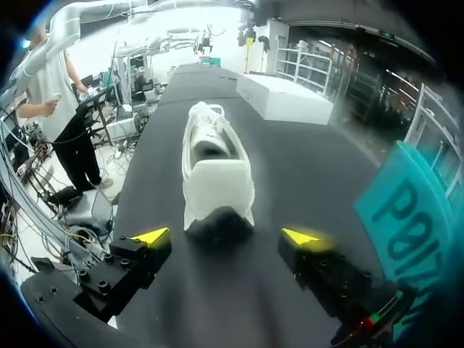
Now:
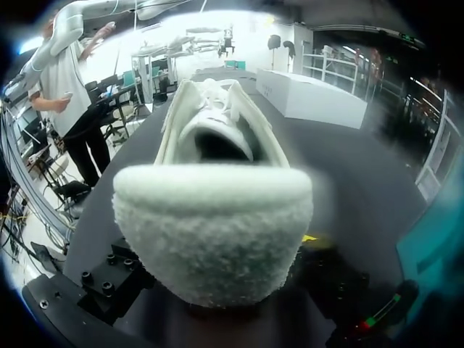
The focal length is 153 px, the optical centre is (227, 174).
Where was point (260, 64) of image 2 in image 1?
[235, 59]
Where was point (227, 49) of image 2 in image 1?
[204, 48]
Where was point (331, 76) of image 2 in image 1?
[305, 69]
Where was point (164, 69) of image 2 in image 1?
[140, 67]
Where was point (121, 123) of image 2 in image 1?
[101, 125]
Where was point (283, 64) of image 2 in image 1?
[257, 58]
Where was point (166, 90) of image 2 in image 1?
[142, 88]
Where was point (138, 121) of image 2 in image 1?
[118, 122]
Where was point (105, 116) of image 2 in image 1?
[85, 118]
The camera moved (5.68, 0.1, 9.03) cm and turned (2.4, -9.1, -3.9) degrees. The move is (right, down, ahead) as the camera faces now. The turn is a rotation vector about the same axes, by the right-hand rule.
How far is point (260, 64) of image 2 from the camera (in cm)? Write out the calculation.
Match in image 1: (235, 59)
Lens distortion: too large to triangulate
Depth by eye ≈ 343.9 cm
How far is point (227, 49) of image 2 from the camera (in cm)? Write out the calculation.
Match in image 1: (204, 48)
Lens distortion: too large to triangulate
Depth by eye ≈ 129.1 cm
